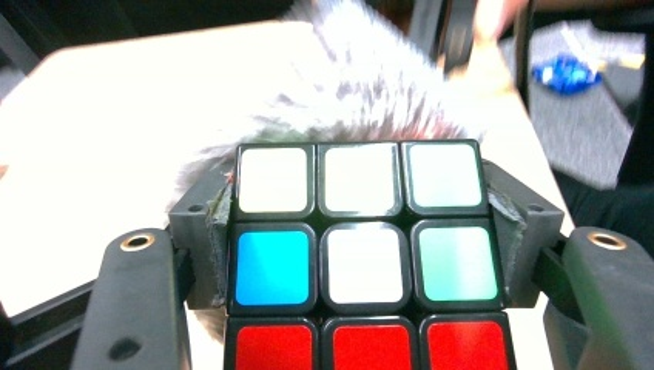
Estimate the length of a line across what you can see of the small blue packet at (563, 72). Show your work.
Actual size: about 18.9 cm
Endpoints: (543, 61), (588, 87)
Apparent size = sqrt((588 - 543)^2 + (87 - 61)^2) = 52 px
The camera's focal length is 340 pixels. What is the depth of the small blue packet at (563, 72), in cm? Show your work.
Distance from the camera = focal length * actual size / apparent size = 340 * 18.9 / 52 = 123.6 cm
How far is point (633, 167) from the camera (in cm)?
40.1
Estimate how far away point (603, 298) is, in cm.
5.4
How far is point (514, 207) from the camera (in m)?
0.077
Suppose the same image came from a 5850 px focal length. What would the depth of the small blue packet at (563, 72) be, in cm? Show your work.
Distance from the camera = focal length * actual size / apparent size = 5850 * 18.9 / 52 = 2126.2 cm
